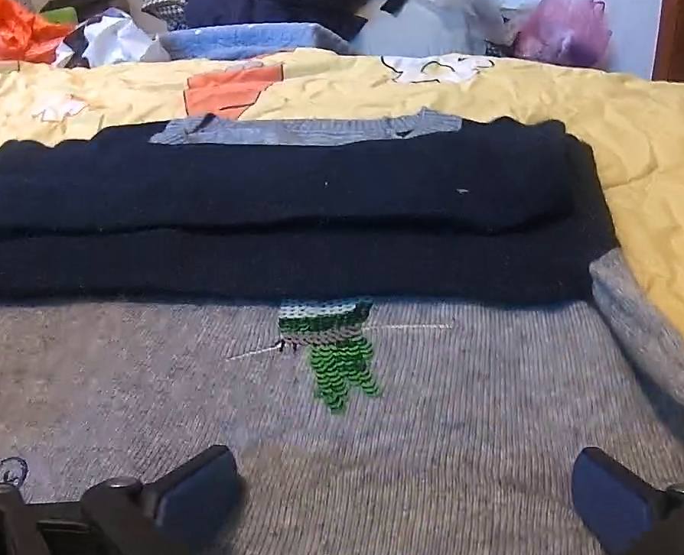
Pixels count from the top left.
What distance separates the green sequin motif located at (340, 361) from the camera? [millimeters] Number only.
179
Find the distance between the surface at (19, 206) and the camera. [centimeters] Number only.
26.4
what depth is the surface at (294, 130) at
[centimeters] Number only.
37.5
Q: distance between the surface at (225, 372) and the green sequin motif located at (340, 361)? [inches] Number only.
1.5
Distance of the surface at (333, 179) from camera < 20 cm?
Nope.
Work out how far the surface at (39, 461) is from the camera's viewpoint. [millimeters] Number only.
148
